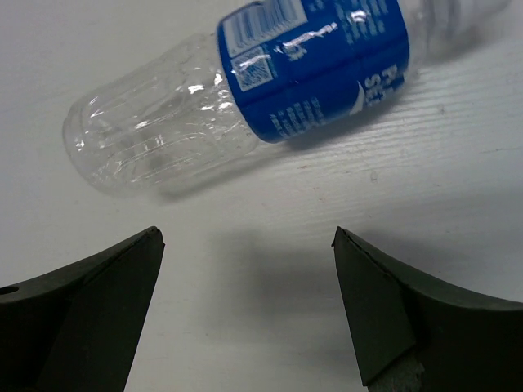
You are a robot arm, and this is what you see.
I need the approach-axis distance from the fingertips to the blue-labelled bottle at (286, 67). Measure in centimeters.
about 3.6 cm
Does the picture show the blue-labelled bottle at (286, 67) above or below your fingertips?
above
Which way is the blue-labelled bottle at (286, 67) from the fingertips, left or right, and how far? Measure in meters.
0.016 m right
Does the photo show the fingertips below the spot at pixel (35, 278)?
no
